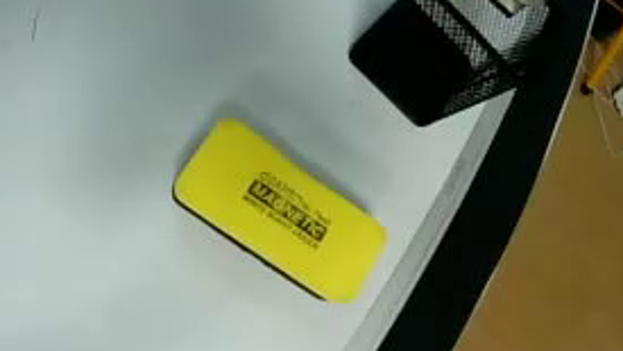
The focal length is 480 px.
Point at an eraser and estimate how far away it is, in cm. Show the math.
Position in the image: (279, 204)
Opposite edges: (193, 150), (372, 273)
Apparent size = sqrt((372 - 193)^2 + (273 - 150)^2) = 217 px
True size ≈ 11.3 cm
Distance from the camera = focal length * true size / apparent size = 480 * 11.3 / 217 = 25.0 cm
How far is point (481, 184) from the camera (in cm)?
31.8
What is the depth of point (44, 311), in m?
0.216
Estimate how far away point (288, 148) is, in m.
0.273
